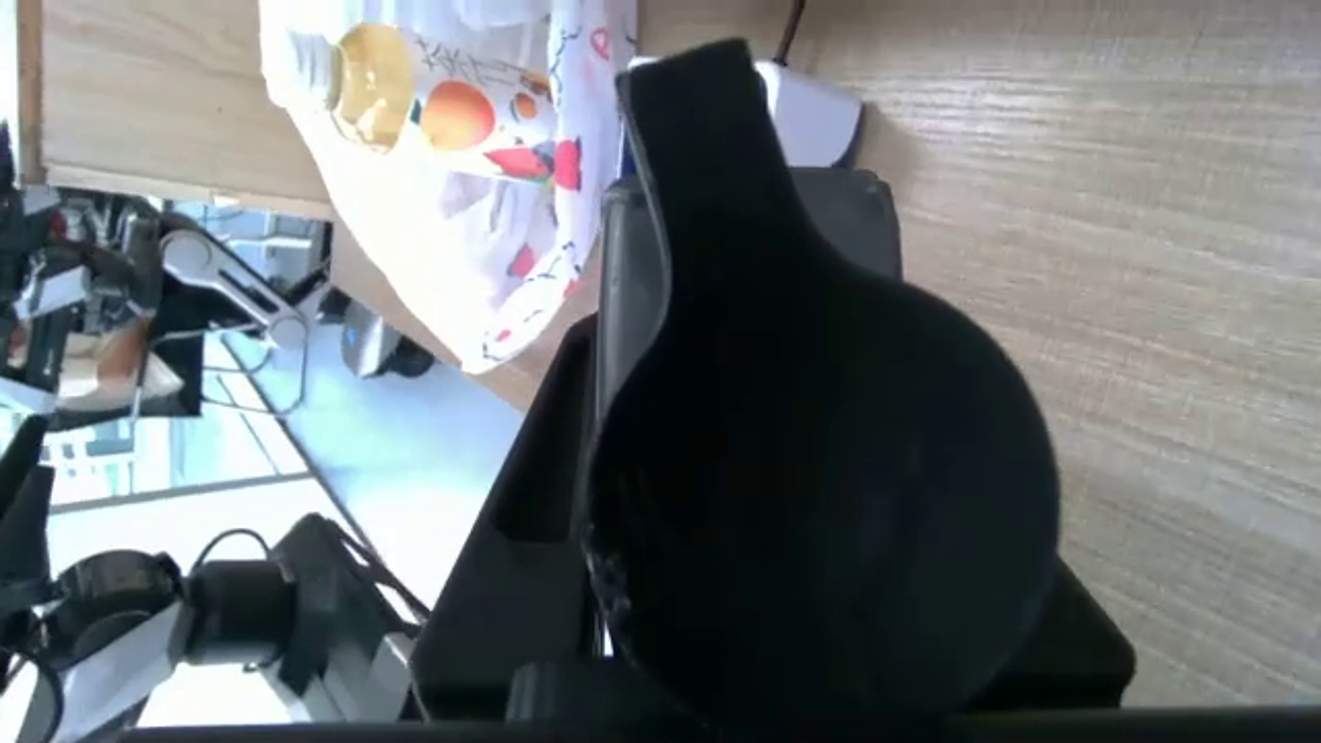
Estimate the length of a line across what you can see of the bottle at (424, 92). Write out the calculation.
Physical size ≈ 5.8 cm
Endpoints: (412, 144), (437, 42)
Apparent size = √((437 - 412)² + (144 - 42)²) = 105 px
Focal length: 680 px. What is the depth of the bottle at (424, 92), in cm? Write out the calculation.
Depth = focal length × physical size / apparent size = 680 × 5.8 / 105 = 37.6 cm
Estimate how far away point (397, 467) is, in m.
2.138
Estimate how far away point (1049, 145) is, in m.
0.249
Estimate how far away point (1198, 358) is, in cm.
21.9
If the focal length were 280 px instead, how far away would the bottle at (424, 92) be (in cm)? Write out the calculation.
Depth = focal length × physical size / apparent size = 280 × 5.8 / 105 = 15.5 cm
